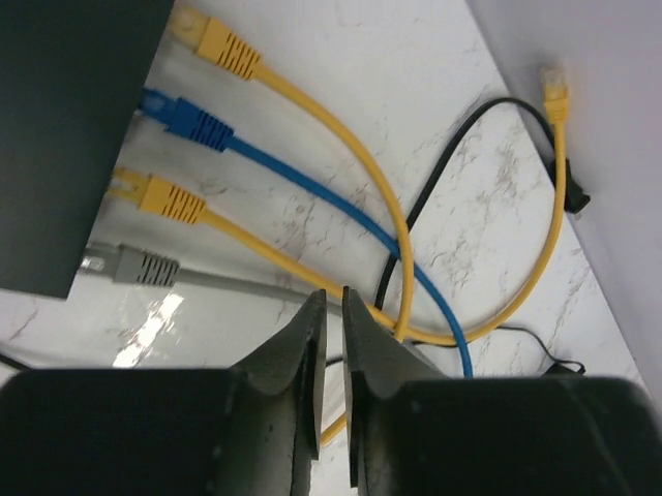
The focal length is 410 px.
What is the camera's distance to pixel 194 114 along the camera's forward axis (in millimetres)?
144

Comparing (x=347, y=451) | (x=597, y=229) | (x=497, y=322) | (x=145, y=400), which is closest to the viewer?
(x=145, y=400)

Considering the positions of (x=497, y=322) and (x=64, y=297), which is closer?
(x=64, y=297)

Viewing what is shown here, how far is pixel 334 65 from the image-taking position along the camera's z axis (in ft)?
0.603

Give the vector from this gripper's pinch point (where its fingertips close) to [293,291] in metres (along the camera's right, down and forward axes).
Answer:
(-0.020, 0.003, 0.056)

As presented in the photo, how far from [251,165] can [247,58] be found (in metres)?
0.044

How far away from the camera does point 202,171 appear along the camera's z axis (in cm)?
16.7

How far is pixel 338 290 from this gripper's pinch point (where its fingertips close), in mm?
65

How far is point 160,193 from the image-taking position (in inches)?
5.64

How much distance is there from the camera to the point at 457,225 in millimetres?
257

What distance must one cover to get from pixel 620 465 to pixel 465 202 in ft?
0.780

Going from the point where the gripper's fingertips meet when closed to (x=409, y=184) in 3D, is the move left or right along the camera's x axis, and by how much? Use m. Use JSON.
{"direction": "right", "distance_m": 0.042}

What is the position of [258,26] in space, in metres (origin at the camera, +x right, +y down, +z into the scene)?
(-0.032, -0.091, 0.162)

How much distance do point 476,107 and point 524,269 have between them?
13.7cm

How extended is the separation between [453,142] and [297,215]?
10.3cm

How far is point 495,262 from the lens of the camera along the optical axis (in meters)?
0.288

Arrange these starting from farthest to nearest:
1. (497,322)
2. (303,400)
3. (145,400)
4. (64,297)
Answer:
(497,322) > (64,297) > (303,400) > (145,400)

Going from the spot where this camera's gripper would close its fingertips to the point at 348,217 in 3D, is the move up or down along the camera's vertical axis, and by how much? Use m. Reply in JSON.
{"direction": "up", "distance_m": 0.035}

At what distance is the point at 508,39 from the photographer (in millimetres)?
224

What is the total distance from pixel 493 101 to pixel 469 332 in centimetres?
15.8

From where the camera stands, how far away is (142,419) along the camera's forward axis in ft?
0.104

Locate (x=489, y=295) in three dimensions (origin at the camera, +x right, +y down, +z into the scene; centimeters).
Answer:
(11.2, 3.3, 29.5)

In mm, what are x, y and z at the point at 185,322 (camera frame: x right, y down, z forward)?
(-68, 33, 181)

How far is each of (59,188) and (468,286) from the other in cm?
24.0

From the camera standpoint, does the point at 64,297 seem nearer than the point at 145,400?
No

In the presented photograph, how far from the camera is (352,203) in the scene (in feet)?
0.688

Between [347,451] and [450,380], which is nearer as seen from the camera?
[450,380]
